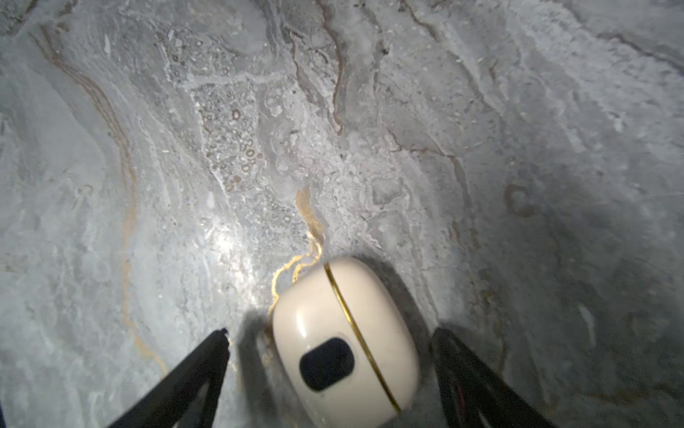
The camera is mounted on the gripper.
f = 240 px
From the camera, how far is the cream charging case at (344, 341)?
8.3 cm.
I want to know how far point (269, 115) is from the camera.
11.9 cm.
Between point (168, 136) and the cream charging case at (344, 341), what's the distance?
12.4 cm.
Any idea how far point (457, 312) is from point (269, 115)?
12.0 cm.
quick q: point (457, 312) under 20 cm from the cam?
Yes.
